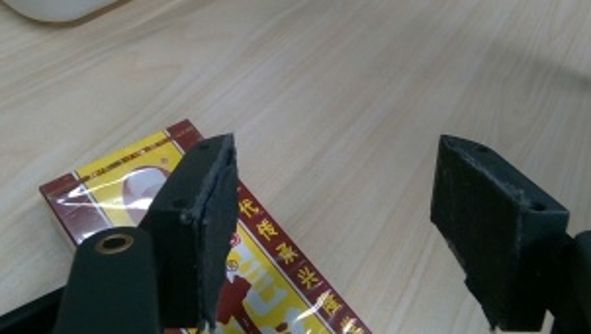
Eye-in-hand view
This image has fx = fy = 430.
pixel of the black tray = No black tray in this image
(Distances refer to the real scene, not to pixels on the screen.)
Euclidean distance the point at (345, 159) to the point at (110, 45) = 13 cm
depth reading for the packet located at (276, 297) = 14 cm
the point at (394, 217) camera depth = 20 cm
